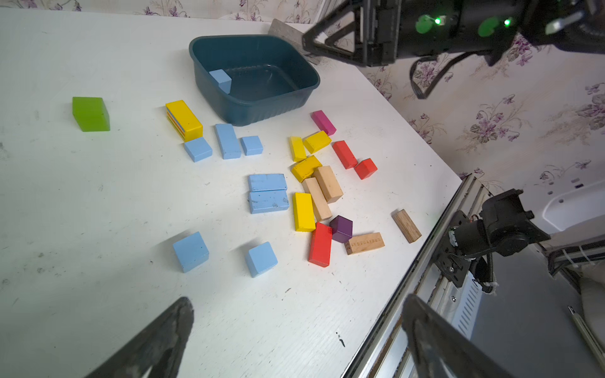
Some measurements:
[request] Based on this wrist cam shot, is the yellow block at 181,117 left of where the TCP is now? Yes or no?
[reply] Yes.
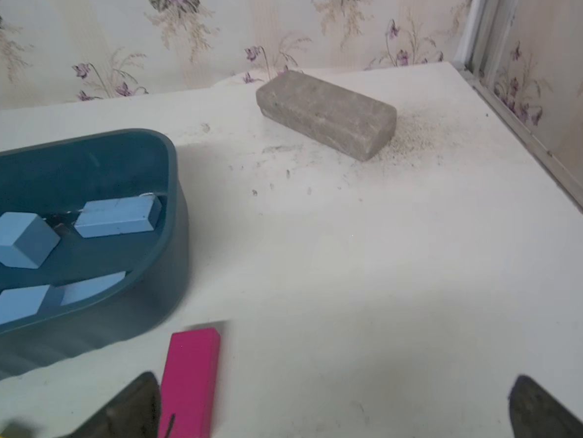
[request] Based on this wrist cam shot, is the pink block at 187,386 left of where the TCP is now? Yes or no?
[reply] Yes.
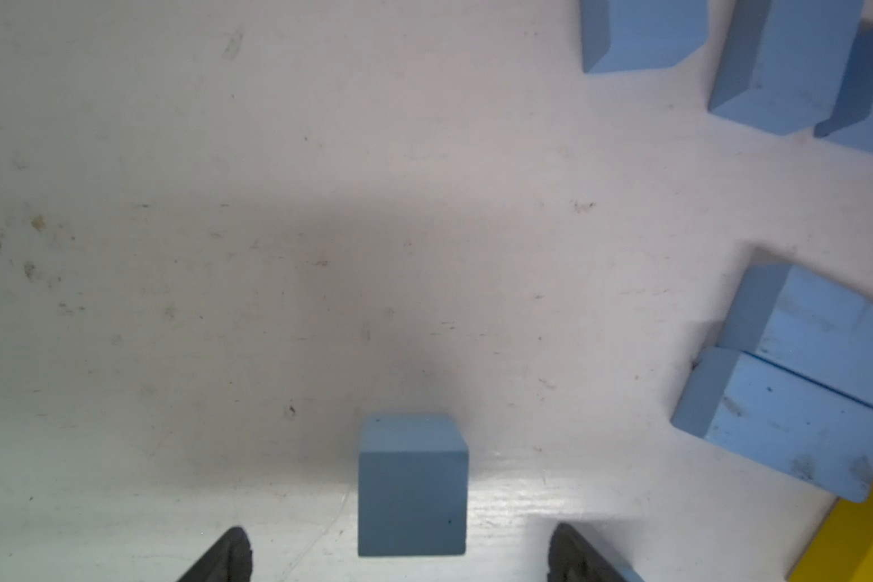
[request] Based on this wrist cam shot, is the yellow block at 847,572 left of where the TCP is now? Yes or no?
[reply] No.
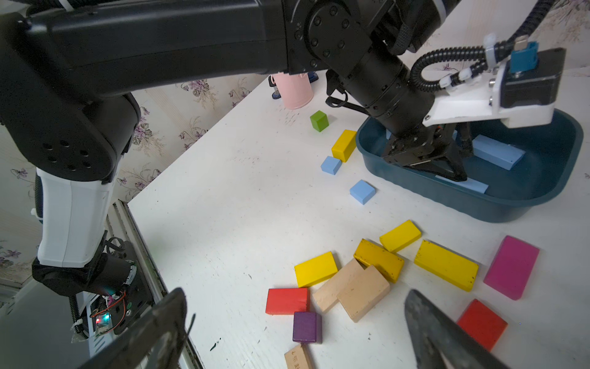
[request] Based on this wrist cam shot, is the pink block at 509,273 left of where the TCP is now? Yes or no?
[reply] No.
